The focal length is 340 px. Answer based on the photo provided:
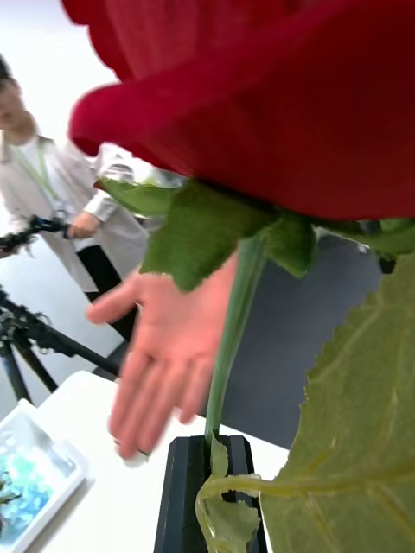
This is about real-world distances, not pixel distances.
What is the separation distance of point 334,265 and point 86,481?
6.313ft

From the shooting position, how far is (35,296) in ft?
7.647

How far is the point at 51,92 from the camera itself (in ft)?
7.665

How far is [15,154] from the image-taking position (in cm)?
137.4

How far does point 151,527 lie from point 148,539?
0.016m

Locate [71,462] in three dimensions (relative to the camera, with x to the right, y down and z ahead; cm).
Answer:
(-28.3, 39.9, 72.4)

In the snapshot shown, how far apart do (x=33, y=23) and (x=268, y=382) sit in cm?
272.7

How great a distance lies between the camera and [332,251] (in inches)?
92.12

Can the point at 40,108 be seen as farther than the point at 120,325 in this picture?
Yes

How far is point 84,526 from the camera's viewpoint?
23.24 inches

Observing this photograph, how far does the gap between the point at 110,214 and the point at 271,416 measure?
1.124 meters

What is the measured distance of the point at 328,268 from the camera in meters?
2.205

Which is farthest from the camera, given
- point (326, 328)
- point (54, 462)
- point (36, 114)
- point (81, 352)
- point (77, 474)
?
point (36, 114)

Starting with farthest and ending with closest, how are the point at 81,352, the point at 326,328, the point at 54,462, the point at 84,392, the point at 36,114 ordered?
1. the point at 36,114
2. the point at 326,328
3. the point at 81,352
4. the point at 84,392
5. the point at 54,462

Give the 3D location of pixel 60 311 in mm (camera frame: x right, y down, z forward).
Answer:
(-1023, 244, 2440)

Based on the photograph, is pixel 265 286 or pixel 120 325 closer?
pixel 120 325

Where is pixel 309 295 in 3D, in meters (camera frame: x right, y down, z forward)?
(0.646, 0.106, 2.073)

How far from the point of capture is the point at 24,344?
1203 millimetres

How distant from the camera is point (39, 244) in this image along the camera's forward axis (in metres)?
2.335

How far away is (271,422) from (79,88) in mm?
2539

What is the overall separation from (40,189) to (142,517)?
129.8cm

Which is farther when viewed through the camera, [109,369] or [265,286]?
[265,286]

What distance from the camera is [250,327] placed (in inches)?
82.69
